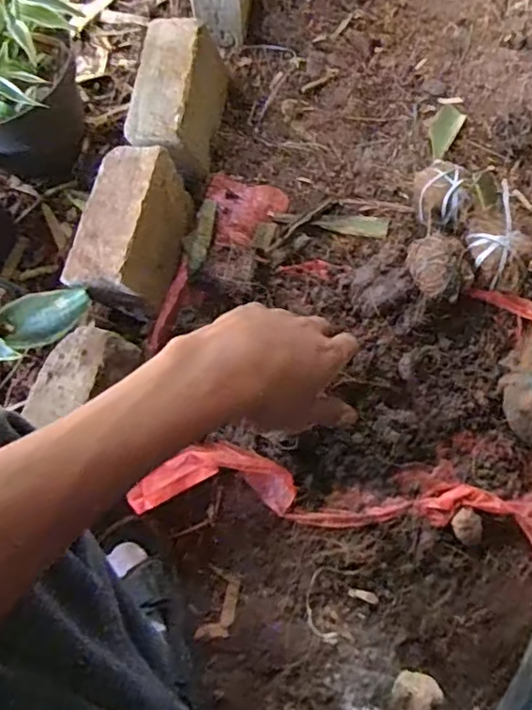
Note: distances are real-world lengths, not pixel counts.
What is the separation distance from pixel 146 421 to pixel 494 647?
572mm

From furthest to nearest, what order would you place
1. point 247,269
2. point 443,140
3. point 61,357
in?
1. point 443,140
2. point 247,269
3. point 61,357

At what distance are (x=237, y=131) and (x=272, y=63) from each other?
0.467 feet

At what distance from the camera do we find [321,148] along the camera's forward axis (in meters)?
0.832

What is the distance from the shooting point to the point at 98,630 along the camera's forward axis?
0.421 m

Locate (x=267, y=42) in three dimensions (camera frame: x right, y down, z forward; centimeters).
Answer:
(0.3, -49.5, 87.0)

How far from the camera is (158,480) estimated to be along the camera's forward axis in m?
0.665

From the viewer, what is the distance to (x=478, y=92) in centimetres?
85.9

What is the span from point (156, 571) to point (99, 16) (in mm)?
823

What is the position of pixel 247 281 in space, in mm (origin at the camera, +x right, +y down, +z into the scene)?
(-23, -93, 720)

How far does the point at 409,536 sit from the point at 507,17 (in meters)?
0.813

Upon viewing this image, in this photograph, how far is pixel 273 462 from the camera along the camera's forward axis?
2.246 ft

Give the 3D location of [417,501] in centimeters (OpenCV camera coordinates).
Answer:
(17.2, 16.0, 69.9)

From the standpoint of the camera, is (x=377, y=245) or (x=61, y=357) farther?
(x=377, y=245)

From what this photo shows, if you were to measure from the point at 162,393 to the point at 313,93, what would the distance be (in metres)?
0.706

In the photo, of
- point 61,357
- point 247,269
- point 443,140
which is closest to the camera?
point 61,357

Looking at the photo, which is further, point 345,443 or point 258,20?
point 258,20

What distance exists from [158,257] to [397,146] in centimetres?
39.3

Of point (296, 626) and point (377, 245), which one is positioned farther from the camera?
point (377, 245)

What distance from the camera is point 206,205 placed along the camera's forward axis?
77.9 cm

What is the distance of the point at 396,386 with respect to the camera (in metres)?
0.733

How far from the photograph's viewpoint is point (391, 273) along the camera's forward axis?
2.477 ft

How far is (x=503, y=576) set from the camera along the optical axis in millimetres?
701
